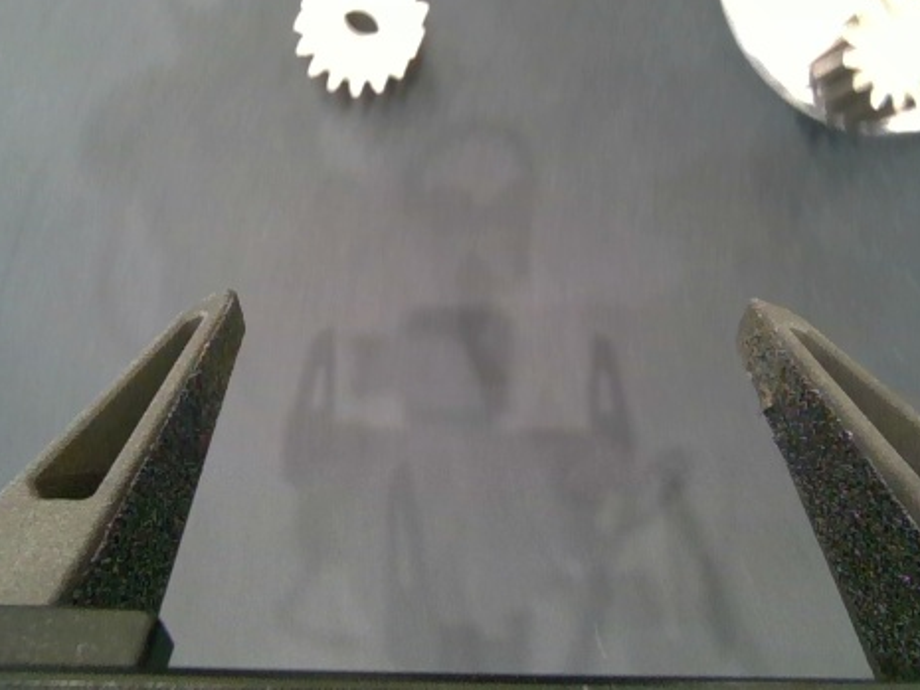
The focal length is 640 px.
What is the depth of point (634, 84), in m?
0.246
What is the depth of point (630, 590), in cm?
25.4
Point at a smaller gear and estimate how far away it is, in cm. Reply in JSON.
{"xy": [361, 20], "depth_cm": 22.8}
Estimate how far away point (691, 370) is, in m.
0.251
